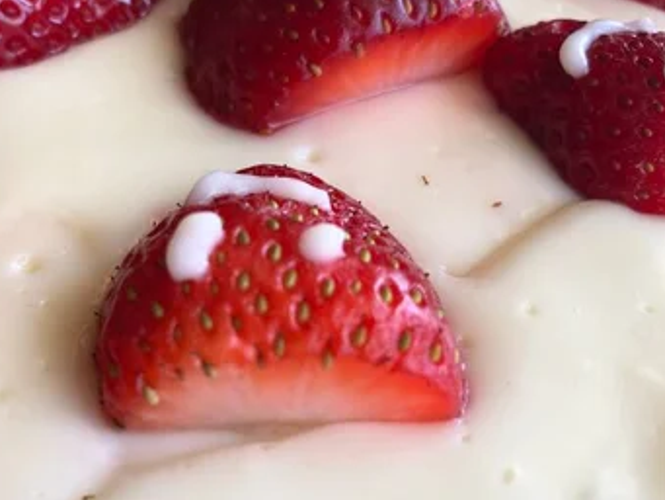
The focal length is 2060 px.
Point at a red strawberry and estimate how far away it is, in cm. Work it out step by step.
Pixel: (273, 315)
Edge pixels: (102, 311), (445, 323)
Apparent span = √((445 - 102)² + (323 - 311)²) = 343 px
Physical span ≈ 2.6 cm
Depth = focal length · physical span / apparent span = 2060 · 2.6 / 343 = 15.6 cm
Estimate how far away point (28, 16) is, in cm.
18.7
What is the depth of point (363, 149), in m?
0.18
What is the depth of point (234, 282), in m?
0.16
